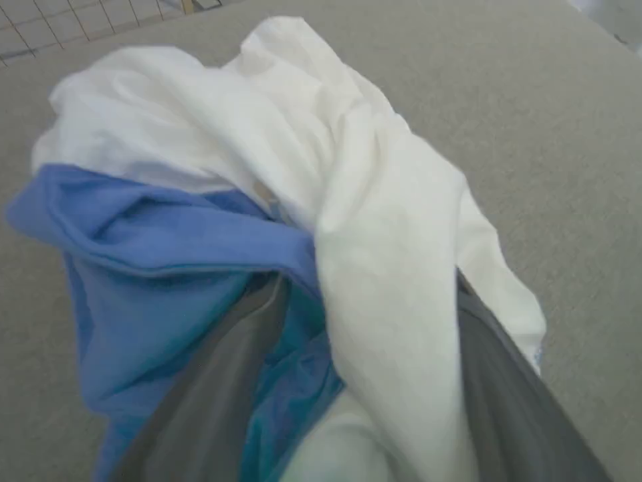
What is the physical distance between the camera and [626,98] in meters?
0.252

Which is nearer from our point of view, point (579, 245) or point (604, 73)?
point (579, 245)

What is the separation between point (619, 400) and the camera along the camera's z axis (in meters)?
0.162

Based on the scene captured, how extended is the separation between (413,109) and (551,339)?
0.158m

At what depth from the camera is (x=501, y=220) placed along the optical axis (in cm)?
18.5

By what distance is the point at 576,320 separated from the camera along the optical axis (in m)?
0.171

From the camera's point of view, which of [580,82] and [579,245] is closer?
[579,245]

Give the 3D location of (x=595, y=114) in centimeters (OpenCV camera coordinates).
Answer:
(21.8, -10.0, 23.6)

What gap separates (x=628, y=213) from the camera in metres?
0.202

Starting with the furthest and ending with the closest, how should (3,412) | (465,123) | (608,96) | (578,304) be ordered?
(608,96), (465,123), (578,304), (3,412)

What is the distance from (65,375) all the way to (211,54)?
191 millimetres

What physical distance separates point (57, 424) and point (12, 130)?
14.5 centimetres

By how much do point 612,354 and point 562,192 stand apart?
101mm

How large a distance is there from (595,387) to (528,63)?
0.239m

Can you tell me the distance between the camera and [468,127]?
20.6 cm

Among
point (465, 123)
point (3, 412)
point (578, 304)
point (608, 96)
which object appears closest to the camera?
point (3, 412)

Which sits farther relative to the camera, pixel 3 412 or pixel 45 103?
pixel 45 103

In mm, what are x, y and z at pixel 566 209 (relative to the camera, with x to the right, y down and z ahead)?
(157, -20, 195)

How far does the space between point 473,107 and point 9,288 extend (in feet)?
0.886

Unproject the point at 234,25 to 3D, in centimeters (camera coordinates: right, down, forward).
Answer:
(-6.0, -14.9, 22.3)

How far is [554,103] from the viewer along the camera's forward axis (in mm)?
231

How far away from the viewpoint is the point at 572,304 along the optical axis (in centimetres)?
17.4

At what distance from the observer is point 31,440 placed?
4.84 inches
